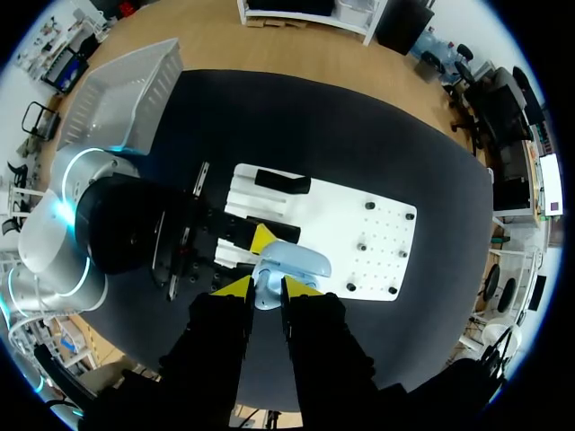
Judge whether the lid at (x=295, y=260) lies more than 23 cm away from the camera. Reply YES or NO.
NO
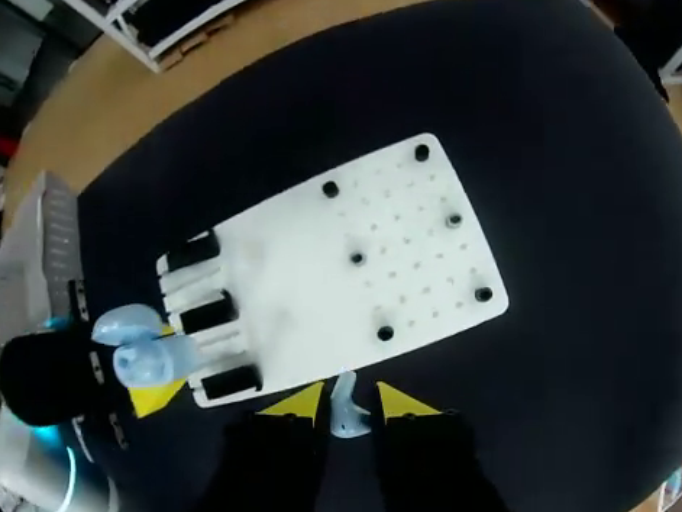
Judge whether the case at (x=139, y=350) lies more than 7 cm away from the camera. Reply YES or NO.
YES
